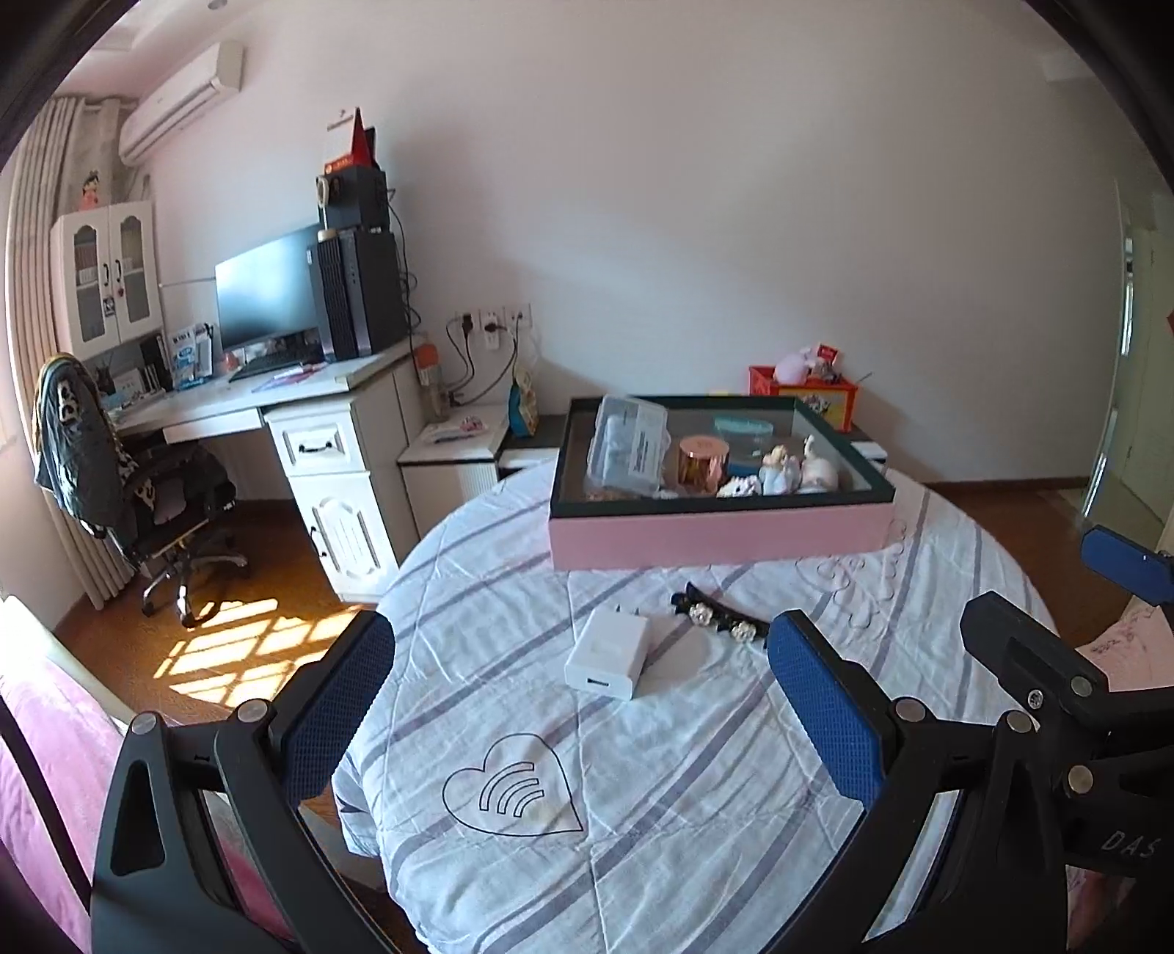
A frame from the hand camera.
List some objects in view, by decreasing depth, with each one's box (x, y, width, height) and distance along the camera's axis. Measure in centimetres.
1. red box: [749, 366, 110, 67], 125.1 cm
2. computer monitor: [215, 225, 104, 124], 119.1 cm
3. black computer tower: [310, 229, 98, 132], 103.0 cm
4. clear plastic container: [586, 396, 85, 101], 36.2 cm
5. small figurine: [799, 435, 40, 58], 35.9 cm
6. small figurine: [716, 476, 46, 22], 34.7 cm
7. small figurine: [759, 445, 43, 50], 33.9 cm
8. pink box: [548, 397, 346, 174], 32.2 cm
9. black hair clip: [671, 583, 98, 59], 27.4 cm
10. white power adapter: [564, 608, 86, 91], 23.6 cm

